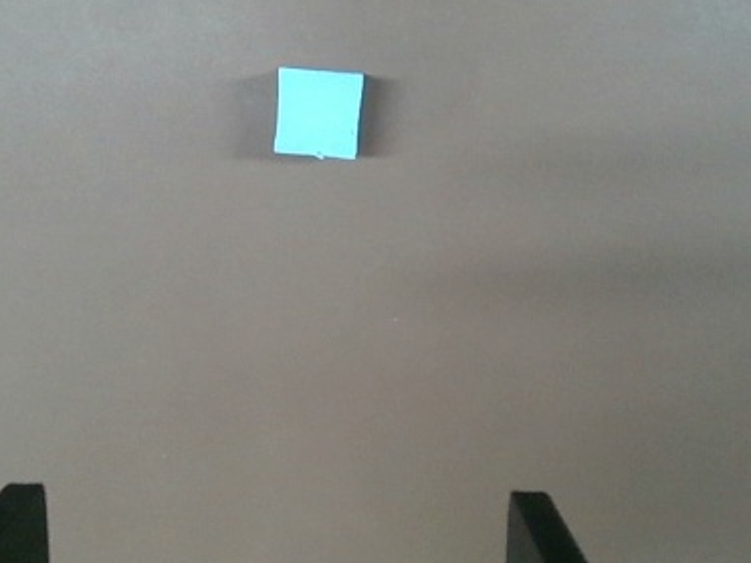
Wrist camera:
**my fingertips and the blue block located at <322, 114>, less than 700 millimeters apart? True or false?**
true

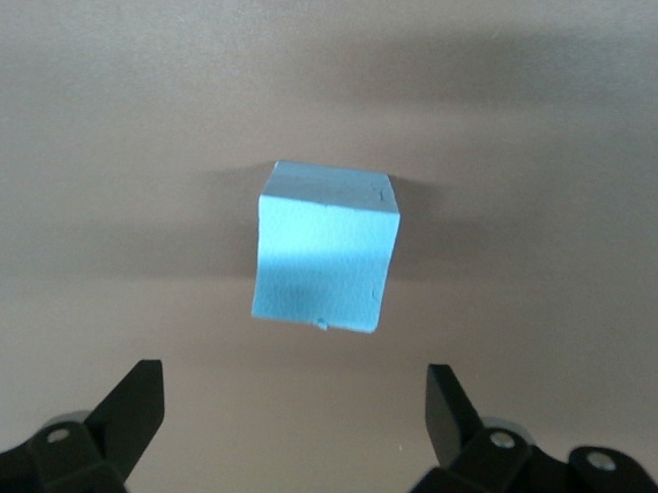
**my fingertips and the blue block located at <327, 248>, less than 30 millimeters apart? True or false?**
false

